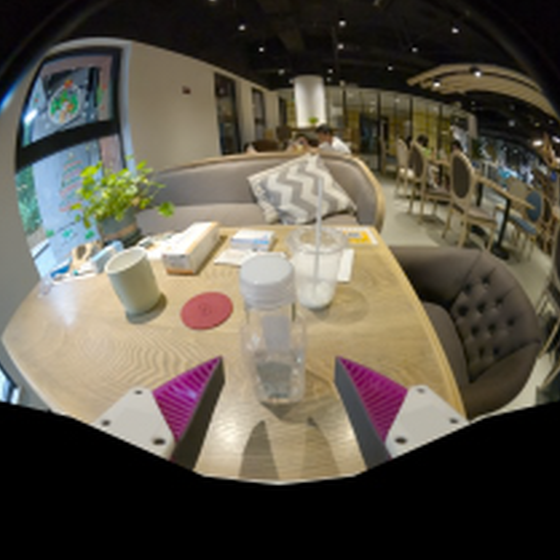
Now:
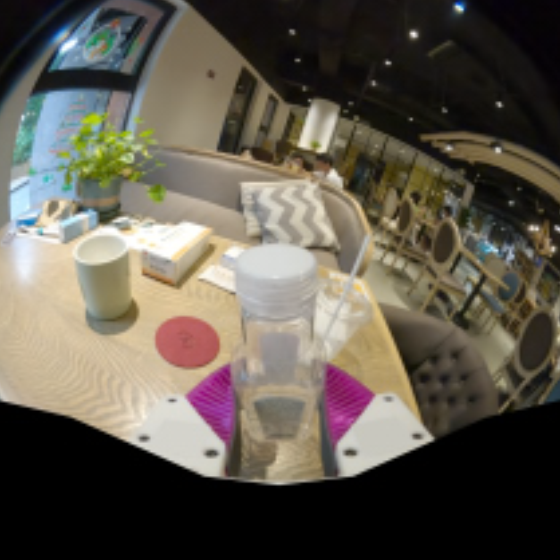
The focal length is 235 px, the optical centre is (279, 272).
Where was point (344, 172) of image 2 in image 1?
[349, 137]
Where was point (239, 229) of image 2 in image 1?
[258, 218]
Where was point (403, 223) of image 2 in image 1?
[418, 169]
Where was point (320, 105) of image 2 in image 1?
[303, 82]
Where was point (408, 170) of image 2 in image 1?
[409, 117]
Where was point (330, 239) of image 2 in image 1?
[345, 202]
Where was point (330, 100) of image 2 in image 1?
[310, 74]
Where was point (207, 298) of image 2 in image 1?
[222, 276]
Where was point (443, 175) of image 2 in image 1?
[443, 112]
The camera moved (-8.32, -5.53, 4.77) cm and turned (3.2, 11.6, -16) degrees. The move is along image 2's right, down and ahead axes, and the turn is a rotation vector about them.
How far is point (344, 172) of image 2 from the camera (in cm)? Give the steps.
Match in image 1: (349, 137)
Lens distortion: too large to triangulate
Estimated depth ≈ 545.2 cm
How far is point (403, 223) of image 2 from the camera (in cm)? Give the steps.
Match in image 1: (418, 169)
Lens distortion: too large to triangulate
Estimated depth ≈ 249.8 cm
